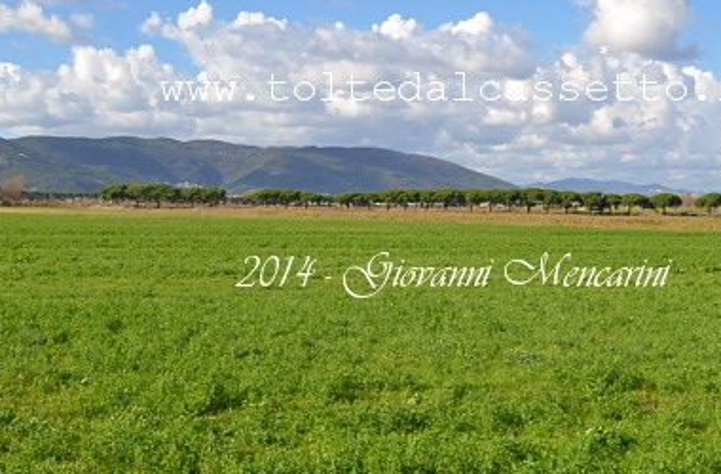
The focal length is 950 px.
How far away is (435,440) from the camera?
1405cm

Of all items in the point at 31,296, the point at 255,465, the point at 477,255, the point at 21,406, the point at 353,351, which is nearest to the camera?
the point at 255,465

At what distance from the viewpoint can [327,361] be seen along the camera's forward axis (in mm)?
20916

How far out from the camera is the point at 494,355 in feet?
71.6

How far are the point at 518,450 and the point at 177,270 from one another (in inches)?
1330

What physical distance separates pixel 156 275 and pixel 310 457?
3069 cm

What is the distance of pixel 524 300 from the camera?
3333 centimetres

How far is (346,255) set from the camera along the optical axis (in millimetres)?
57167

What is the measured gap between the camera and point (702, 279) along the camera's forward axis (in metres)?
42.7

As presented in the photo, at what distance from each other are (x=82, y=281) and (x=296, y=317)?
52.8ft

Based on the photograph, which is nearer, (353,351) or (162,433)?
(162,433)

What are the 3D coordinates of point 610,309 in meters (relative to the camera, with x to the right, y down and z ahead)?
(8.03, 2.37, 30.15)

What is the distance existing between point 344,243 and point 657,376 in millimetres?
50152

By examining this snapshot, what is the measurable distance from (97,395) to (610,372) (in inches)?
380

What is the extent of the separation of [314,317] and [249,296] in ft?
23.6

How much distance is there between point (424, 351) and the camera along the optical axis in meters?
22.0

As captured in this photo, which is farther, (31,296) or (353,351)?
(31,296)

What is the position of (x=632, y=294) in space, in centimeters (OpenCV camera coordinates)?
(1016, 218, 3483)

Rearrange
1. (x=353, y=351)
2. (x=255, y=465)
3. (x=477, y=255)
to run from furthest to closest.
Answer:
(x=477, y=255)
(x=353, y=351)
(x=255, y=465)

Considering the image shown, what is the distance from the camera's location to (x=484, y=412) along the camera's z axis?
51.7 ft

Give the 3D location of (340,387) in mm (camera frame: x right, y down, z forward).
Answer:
(-346, 2808, 18088)

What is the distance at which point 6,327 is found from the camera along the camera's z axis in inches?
1003

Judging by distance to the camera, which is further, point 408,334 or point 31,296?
point 31,296
